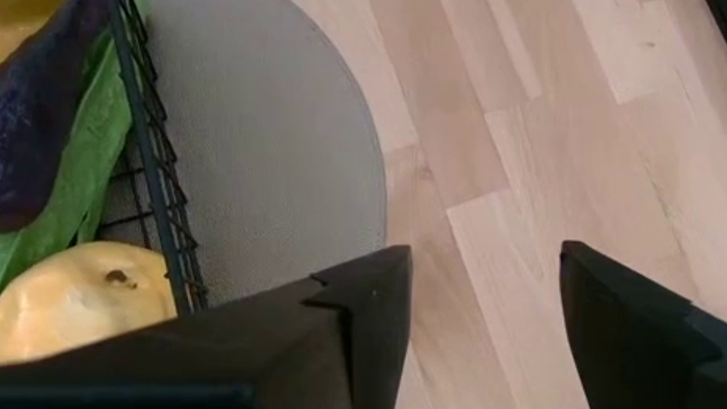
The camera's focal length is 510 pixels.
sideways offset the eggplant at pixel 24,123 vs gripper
Left: 0.176 m.
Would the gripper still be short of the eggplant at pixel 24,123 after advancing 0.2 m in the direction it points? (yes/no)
No.
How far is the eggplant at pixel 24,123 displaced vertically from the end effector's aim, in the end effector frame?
Up: 0.007 m.
